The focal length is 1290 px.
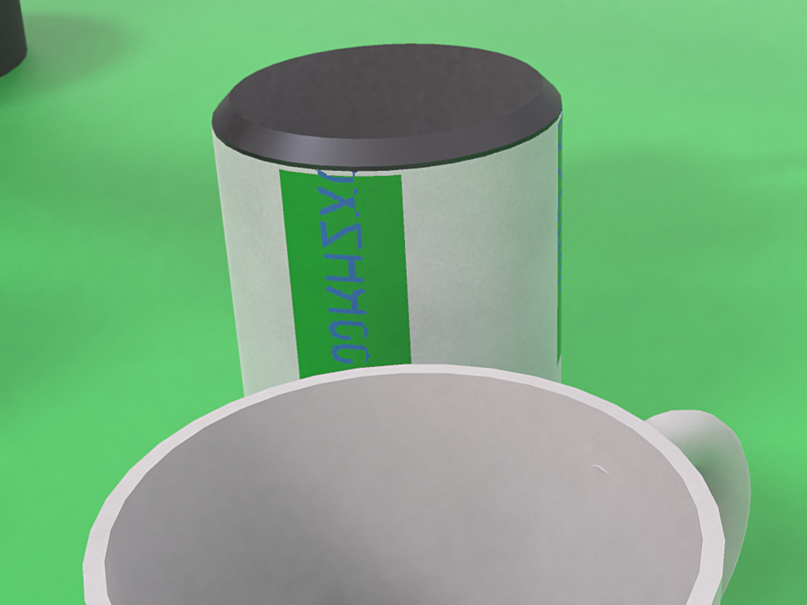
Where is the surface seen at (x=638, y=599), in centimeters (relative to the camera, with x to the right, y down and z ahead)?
(4.0, 5.0, 21.7)

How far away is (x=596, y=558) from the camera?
0.737 feet

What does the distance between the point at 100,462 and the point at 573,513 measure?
0.167m

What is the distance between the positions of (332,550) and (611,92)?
0.418m

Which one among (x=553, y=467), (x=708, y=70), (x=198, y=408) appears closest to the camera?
(x=553, y=467)

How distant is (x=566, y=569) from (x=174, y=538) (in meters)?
0.070

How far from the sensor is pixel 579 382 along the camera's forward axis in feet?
1.226

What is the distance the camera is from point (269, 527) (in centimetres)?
23.0

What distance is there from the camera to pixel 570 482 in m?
0.222

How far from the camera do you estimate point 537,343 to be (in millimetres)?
274

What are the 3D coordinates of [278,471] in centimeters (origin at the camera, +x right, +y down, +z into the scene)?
(-2.2, 3.0, 22.6)

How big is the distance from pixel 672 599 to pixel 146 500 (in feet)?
0.277

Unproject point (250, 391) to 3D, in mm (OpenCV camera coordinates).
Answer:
(-34, 20, 287)

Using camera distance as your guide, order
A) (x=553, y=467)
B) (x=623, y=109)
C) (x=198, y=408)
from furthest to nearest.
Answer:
(x=623, y=109)
(x=198, y=408)
(x=553, y=467)

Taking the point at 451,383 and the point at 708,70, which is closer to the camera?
the point at 451,383

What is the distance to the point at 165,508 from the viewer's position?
0.681 ft

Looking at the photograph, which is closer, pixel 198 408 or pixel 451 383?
pixel 451 383

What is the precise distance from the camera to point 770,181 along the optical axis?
0.504m

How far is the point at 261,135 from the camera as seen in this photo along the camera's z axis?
0.822ft

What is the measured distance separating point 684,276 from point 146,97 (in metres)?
0.322

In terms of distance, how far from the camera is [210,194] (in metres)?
0.522

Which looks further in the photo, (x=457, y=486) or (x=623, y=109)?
(x=623, y=109)
